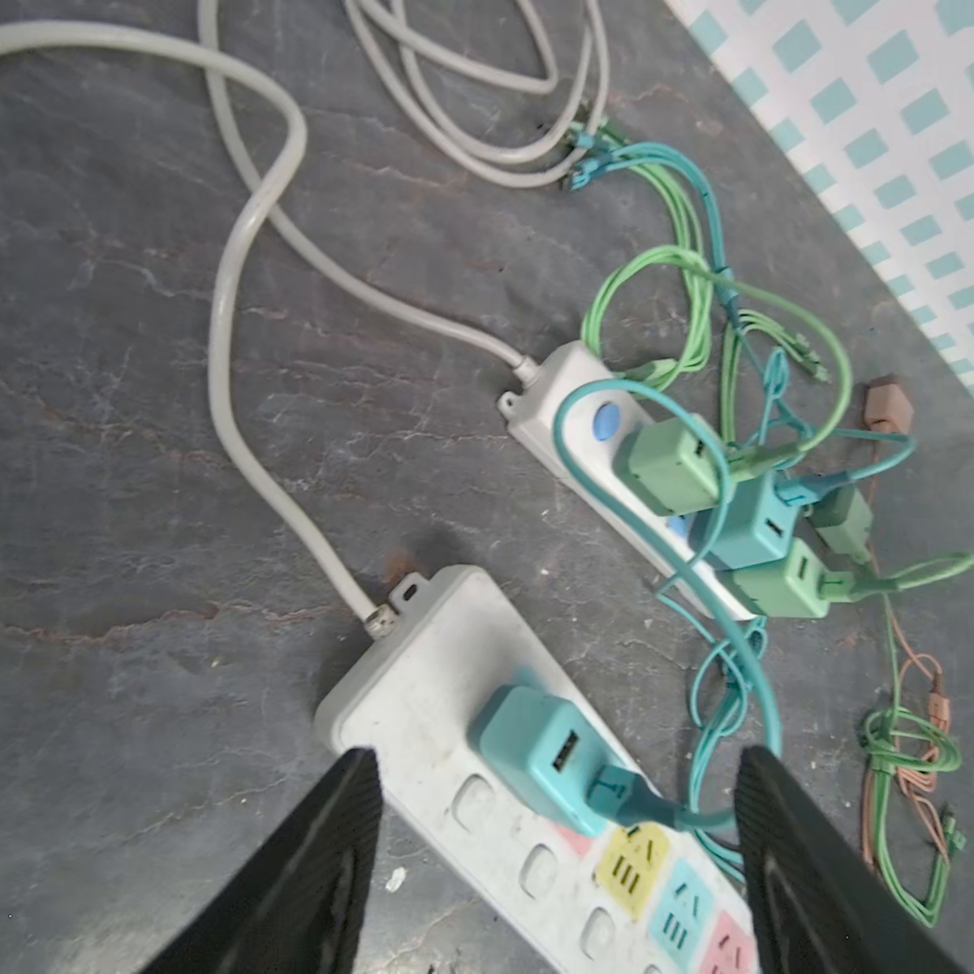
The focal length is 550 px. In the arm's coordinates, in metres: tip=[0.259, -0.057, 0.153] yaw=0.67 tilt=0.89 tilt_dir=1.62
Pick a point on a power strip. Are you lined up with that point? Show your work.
Power strip: at (621, 901)
Spot straight below the gripper: (343, 694)
Error right in the image ≈ 0.123 m
Error up in the image ≈ -0.090 m
Image right, in the arm's axes = (cos(yaw), sin(yaw)) = (cos(0.67), sin(0.67)) = (0.784, 0.621)
Image up, in the arm's axes = (-sin(yaw), cos(yaw)) = (-0.621, 0.784)
Move = error right * image right + error up * image up = 0.123 * (0.784, 0.621) + (-0.090) * (-0.621, 0.784) = (0.152, 0.006) m
New position = tip + move = (0.259, -0.057) + (0.152, 0.006) = (0.411, -0.051) m
Distance to move = sqrt(0.152^2 + 0.006^2) = 0.152 m
Lined up (within 0.02 m)? 0.152 >= 0.02, so no
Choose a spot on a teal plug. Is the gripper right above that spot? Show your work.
Teal plug: at (540, 745)
Spot straight below the gripper: (343, 694)
Error right in the image ≈ 0.049 m
Error up in the image ≈ -0.014 m
Image right, in the arm's axes = (cos(yaw), sin(yaw)) = (cos(0.67), sin(0.67)) = (0.784, 0.621)
Image up, in the arm's axes = (-sin(yaw), cos(yaw)) = (-0.621, 0.784)
Move = error right * image right + error up * image up = 0.049 * (0.784, 0.621) + (-0.014) * (-0.621, 0.784) = (0.047, 0.019) m
New position = tip + move = (0.259, -0.057) + (0.047, 0.019) = (0.306, -0.038) m
Distance to move = sqrt(0.047^2 + 0.019^2) = 0.051 m
Lined up (within 0.02 m)? 0.051 >= 0.02, so no
